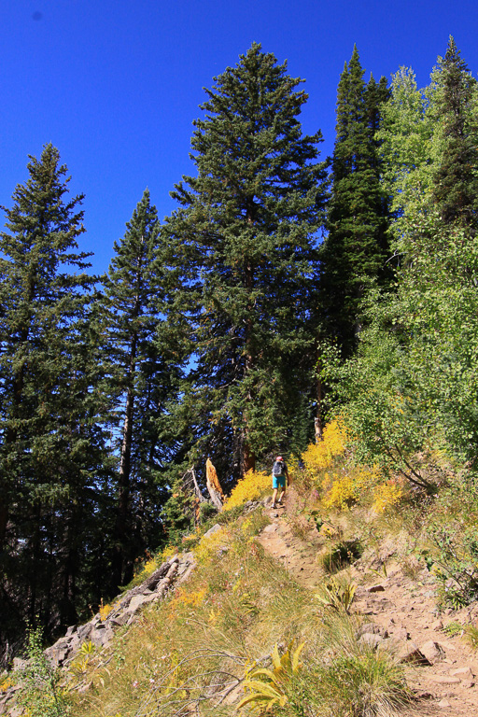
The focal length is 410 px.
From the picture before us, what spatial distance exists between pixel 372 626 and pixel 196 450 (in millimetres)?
11118

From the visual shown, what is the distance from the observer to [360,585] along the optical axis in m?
5.99

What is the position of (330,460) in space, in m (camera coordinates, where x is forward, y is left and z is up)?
(10.41, -2.36, -2.62)

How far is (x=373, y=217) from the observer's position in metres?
20.0

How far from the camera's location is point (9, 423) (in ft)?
50.1

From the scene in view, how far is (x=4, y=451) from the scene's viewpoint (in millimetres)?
14914

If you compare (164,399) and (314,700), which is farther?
(164,399)

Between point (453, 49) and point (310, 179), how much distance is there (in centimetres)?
793

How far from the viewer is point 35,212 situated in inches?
733

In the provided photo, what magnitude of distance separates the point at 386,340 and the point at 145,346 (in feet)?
47.7

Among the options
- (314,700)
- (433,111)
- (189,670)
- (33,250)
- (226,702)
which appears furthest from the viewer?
(433,111)

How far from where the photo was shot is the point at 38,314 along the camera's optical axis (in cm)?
1677

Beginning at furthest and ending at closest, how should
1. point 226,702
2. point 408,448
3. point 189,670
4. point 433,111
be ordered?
point 433,111
point 408,448
point 189,670
point 226,702

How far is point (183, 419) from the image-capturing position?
48.9 ft

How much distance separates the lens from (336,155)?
74.2 ft

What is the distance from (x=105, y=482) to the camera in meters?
19.8

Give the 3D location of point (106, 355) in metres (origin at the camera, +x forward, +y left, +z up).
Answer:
(21.50, 6.99, 0.17)

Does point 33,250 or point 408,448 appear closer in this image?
point 408,448

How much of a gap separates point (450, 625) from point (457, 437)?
6.87 feet

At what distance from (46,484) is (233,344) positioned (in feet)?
29.4

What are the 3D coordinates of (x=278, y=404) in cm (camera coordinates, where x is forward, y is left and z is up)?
(1457, -142, -166)

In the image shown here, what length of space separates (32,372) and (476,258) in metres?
16.1

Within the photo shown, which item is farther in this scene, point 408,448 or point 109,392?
point 109,392
